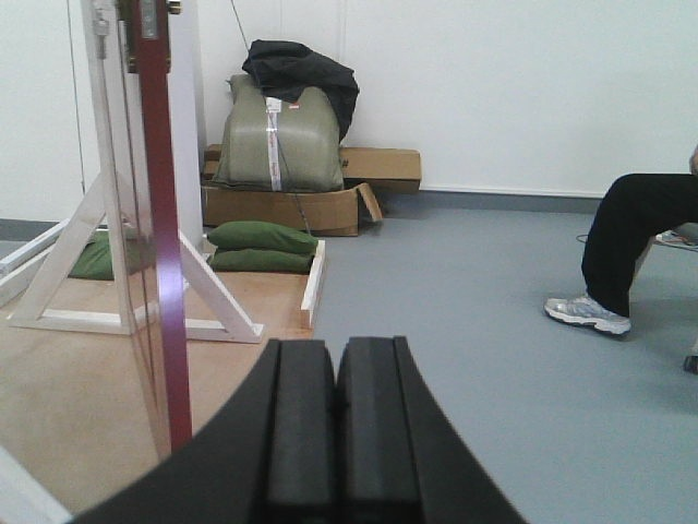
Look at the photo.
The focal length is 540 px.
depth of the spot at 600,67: 2901 mm
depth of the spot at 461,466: 85 mm
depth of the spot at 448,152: 3149 mm
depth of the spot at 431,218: 3062 mm
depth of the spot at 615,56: 2876 mm
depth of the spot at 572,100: 2979 mm
